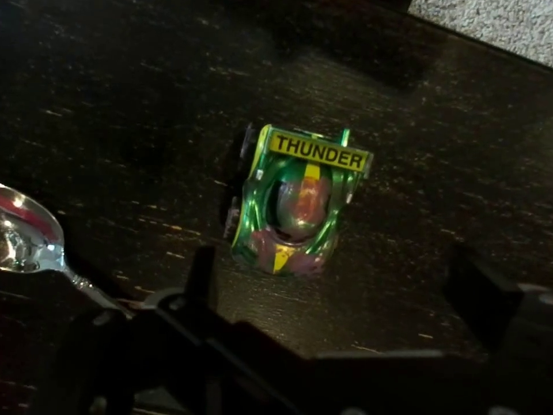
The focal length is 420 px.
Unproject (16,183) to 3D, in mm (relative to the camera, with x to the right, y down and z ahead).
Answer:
(-143, -13, 225)

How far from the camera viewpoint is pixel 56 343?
24.0cm

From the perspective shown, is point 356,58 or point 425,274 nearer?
point 356,58

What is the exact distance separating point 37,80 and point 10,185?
5.9 cm

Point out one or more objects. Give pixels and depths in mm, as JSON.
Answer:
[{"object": "black table", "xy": [112, 115], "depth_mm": 227}, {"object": "yellow THUNDER strip", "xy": [318, 151], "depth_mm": 200}]

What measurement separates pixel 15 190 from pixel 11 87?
5.5cm

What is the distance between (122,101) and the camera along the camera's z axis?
0.23 metres

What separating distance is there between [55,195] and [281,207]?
12.8 cm

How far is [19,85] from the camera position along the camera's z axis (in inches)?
8.61

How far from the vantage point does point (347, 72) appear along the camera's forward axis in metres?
0.24

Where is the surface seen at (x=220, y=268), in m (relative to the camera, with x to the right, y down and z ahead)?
(-0.033, 0.036, 0.247)

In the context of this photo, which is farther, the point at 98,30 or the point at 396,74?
the point at 396,74

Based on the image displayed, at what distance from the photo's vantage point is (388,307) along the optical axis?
10.44 inches

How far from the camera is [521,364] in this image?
0.283ft

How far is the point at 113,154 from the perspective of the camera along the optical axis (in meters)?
0.23

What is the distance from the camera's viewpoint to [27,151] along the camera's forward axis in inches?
8.80

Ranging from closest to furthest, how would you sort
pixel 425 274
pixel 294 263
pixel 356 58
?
pixel 294 263, pixel 356 58, pixel 425 274

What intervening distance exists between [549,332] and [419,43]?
19.1cm
